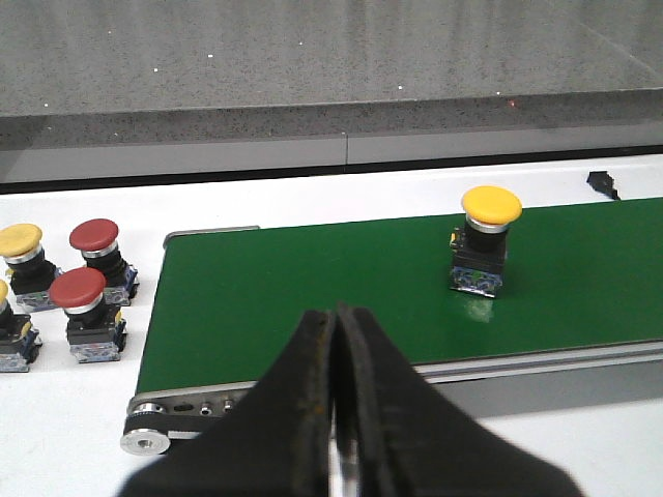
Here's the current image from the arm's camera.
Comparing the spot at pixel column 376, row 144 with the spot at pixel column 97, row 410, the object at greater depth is the spot at pixel column 376, row 144.
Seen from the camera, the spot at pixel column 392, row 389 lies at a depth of 8 cm.
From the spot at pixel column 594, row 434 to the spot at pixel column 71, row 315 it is 38 cm.
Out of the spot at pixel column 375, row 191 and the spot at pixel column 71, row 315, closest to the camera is the spot at pixel column 71, row 315.
